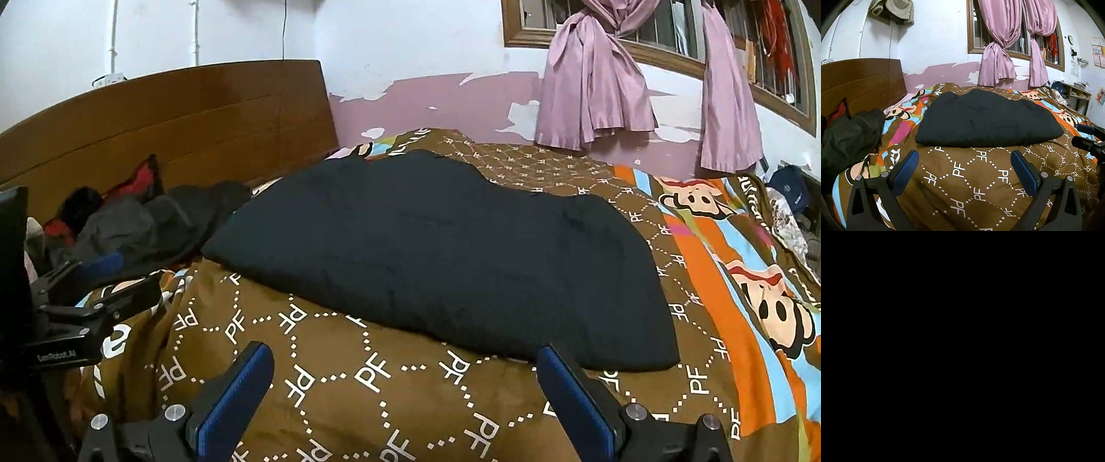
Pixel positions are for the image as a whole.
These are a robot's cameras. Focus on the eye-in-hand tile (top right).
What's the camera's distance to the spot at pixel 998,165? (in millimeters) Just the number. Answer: 235
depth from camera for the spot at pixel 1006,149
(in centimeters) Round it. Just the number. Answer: 28
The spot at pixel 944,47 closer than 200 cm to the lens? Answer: Yes.
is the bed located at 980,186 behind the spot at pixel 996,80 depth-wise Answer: No.
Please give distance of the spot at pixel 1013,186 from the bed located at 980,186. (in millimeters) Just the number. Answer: 80
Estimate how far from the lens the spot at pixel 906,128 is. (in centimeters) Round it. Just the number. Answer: 47
